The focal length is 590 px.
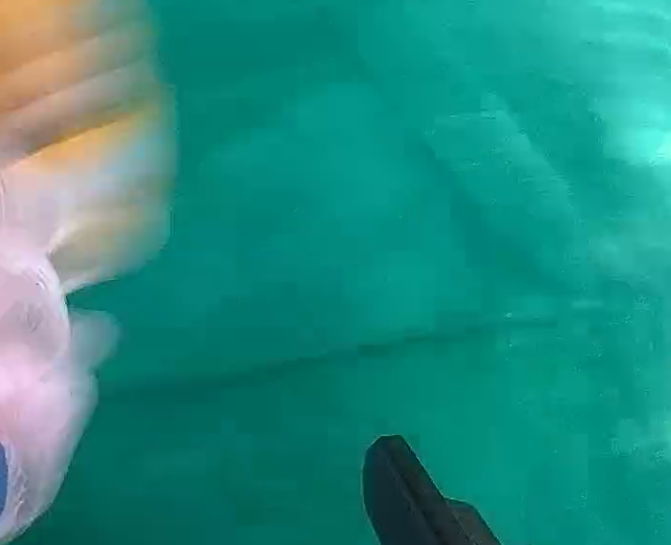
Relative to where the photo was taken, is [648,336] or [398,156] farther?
[398,156]

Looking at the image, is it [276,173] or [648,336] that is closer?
[648,336]

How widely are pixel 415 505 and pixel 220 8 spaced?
0.894ft

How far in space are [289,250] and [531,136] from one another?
121 mm

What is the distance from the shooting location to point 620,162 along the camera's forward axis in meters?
0.230

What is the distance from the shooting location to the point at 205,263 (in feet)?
0.580

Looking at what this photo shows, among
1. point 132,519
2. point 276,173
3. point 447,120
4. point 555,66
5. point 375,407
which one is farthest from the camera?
point 555,66

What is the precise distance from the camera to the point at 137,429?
14.1 centimetres

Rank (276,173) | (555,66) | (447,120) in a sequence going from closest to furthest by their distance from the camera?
1. (276,173)
2. (447,120)
3. (555,66)

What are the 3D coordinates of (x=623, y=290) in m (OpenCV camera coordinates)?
(0.100, 0.005, 0.187)

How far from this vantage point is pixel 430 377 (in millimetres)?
160

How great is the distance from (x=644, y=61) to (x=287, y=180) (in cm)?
23.8

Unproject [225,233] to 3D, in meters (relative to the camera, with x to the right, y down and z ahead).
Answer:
(-0.035, -0.012, 0.185)

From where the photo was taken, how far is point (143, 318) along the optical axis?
0.532 ft

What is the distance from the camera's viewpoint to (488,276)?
0.184 metres

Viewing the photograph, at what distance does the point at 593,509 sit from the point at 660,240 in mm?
112

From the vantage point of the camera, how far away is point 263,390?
0.152 m

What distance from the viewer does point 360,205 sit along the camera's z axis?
0.199 m

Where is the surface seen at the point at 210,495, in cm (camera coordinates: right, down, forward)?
(-2.8, 5.4, 13.3)

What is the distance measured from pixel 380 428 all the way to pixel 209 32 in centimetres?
20.9

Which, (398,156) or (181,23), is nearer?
(398,156)

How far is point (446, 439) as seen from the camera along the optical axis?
14.9cm

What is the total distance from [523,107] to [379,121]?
7.0 centimetres
